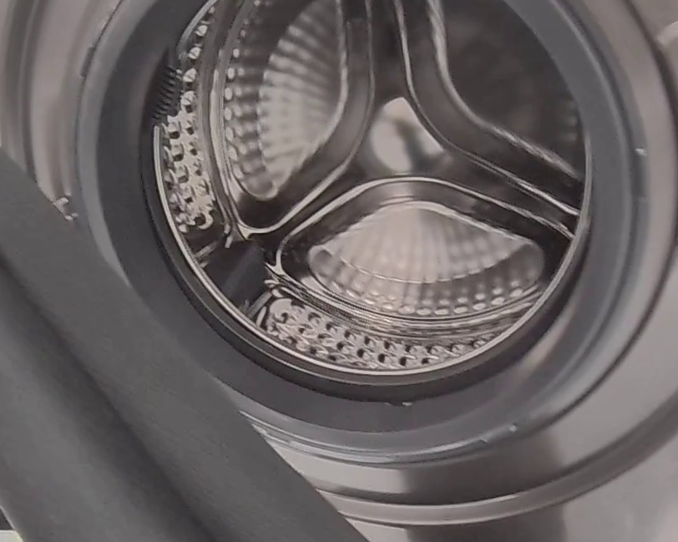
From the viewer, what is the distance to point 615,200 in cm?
16.7

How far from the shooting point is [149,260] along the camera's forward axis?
0.308m

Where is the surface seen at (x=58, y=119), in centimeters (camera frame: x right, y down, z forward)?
(-17.9, -10.5, 24.7)

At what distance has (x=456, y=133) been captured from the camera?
44.2cm

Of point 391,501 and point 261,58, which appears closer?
point 391,501

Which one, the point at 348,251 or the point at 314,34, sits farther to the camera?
the point at 348,251

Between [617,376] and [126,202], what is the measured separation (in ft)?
1.060

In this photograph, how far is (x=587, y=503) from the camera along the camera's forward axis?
230 mm

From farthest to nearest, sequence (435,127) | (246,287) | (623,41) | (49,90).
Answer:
(246,287)
(435,127)
(49,90)
(623,41)

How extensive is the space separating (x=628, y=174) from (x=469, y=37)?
31.2 centimetres

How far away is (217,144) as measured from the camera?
0.549 m

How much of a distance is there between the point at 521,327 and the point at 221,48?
0.461 metres

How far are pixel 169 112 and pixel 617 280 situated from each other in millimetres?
293

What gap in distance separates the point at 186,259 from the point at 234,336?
76 mm

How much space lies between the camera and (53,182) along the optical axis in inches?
10.74

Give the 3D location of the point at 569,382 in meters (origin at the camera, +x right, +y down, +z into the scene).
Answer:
(0.121, 0.055, 0.207)

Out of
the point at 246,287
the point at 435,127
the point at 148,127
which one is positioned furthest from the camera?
the point at 246,287

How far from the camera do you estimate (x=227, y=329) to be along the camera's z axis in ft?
1.147

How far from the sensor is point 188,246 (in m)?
0.357

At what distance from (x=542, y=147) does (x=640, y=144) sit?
29.5 centimetres

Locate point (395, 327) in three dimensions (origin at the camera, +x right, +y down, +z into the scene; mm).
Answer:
(72, 70, 542)

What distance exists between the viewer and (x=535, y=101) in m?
0.409

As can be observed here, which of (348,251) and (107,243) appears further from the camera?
(348,251)
